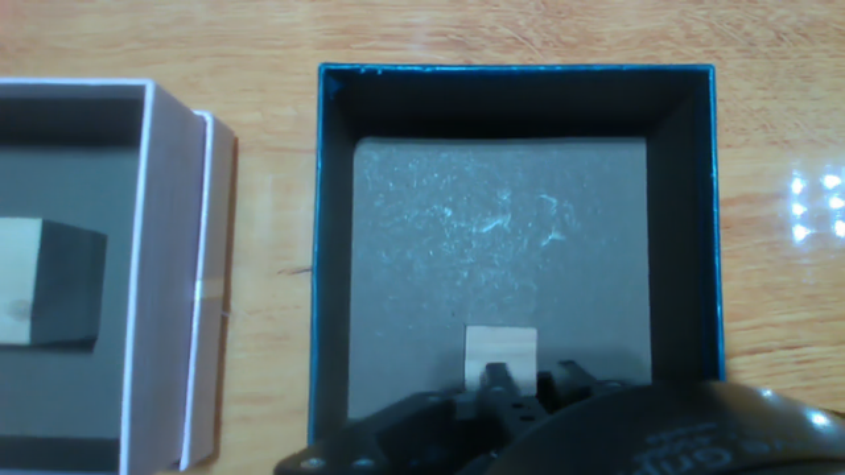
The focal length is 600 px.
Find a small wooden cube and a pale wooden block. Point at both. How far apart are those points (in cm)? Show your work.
Small wooden cube: pixel (50, 251), depth ≈ 24.2 cm
Pale wooden block: pixel (497, 343), depth ≈ 24.8 cm
Difference across the image ≈ 18.5 cm
Depth difference = 24.8 - 24.2 = 0.6 cm
Straight-line distance = √(difference across the image² + depth difference²) = √(18.5² + 0.6²) = 18.5 cm
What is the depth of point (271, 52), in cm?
30.2
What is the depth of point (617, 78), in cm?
23.1
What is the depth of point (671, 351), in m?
0.26
